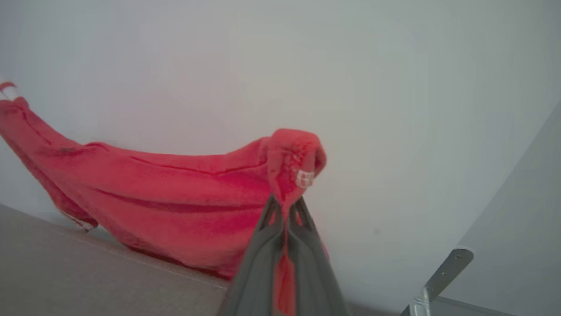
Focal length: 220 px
Taking 20 in as the threshold, is point (468, 104) beyond it from the camera?
no
Which has the larger distance to the camera, point (485, 91) or point (106, 21)?
point (106, 21)
Tell me how far into the scene point (436, 64) sits, measured from the camera. Roughly is fine.
around 7 in
Which of the two, point (175, 96) or point (236, 77), is further from the camera?
point (175, 96)
What depth would a depth sensor at the camera report for point (259, 48)? Roughly is fine.
around 8 in
I want to know how far point (436, 64) is from point (485, 91). Roughly is fine.
around 2 in
